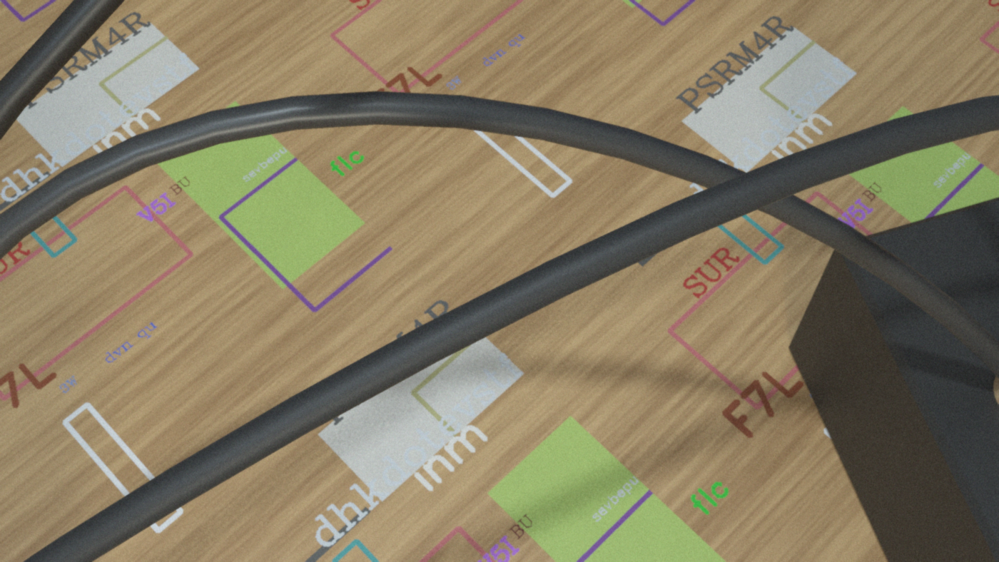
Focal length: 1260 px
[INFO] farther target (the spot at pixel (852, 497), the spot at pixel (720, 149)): the spot at pixel (720, 149)
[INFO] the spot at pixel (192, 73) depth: 491 mm
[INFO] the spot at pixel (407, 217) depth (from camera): 460 mm
